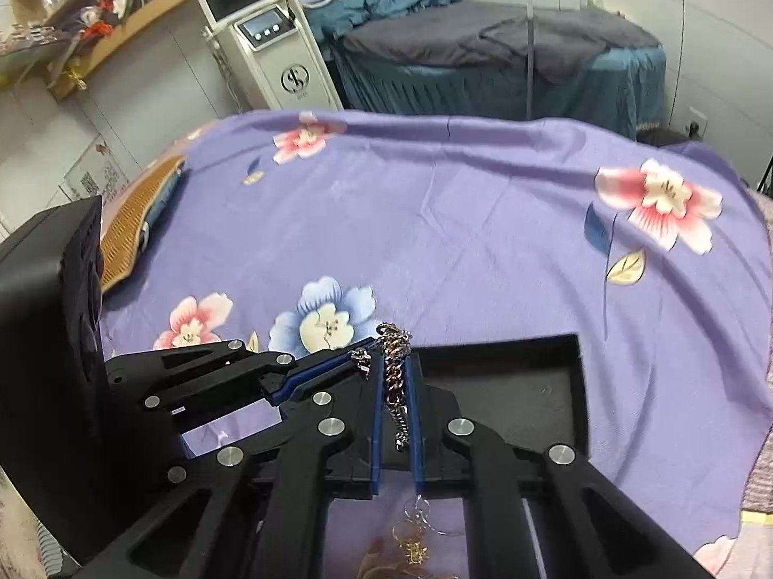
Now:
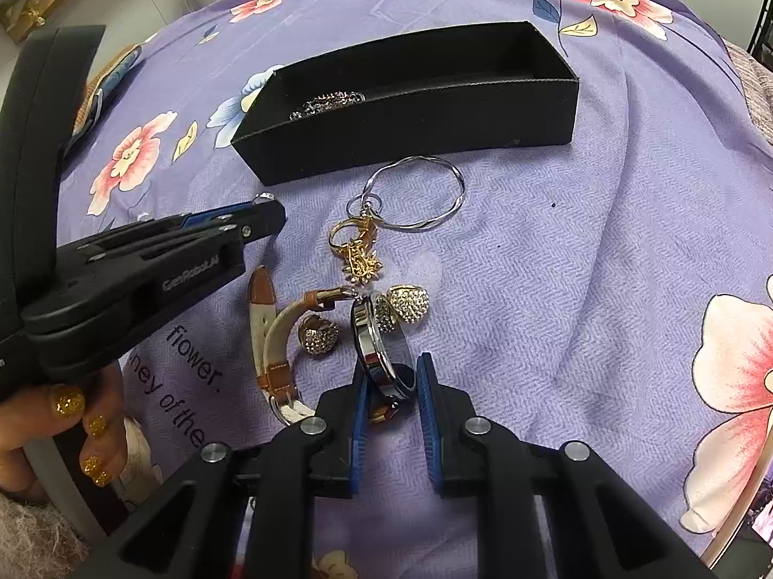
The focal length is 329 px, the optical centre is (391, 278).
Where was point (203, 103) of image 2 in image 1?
[260, 302]
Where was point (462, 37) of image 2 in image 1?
[510, 347]
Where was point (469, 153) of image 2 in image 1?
hidden
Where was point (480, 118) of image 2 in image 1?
hidden
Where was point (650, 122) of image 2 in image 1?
[651, 436]
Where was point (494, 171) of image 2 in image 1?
hidden
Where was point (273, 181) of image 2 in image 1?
hidden
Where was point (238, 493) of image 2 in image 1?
on the gripper
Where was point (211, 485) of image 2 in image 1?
on the gripper
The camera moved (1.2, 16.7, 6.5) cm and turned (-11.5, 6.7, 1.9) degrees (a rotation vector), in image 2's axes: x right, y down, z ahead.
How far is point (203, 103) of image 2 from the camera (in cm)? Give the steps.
In image 1: (260, 302)
Lens distortion: too large to triangulate
Depth ≈ 29.8 cm
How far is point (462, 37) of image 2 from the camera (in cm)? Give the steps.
In image 1: (510, 347)
Lens distortion: too large to triangulate
Depth ≈ 17.8 cm
